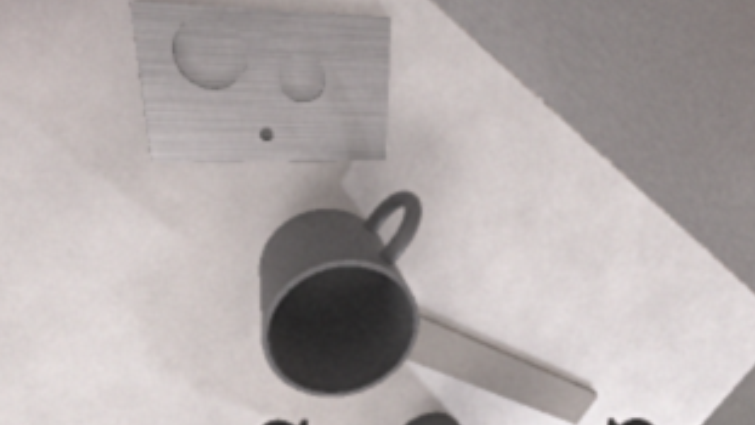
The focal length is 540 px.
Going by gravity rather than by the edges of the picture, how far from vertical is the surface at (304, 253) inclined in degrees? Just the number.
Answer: 0
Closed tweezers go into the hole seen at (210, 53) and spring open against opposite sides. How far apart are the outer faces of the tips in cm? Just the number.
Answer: 4
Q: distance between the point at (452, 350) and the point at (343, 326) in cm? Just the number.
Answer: 9
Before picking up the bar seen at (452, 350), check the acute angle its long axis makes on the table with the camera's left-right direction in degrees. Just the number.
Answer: 32
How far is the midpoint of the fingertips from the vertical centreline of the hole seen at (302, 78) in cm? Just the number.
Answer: 8
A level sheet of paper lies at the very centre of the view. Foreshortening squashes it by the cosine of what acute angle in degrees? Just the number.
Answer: 23
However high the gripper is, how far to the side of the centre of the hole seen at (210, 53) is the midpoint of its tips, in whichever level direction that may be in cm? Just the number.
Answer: 11
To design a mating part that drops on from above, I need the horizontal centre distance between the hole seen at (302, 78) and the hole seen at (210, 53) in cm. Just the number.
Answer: 5
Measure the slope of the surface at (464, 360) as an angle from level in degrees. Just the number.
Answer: 0
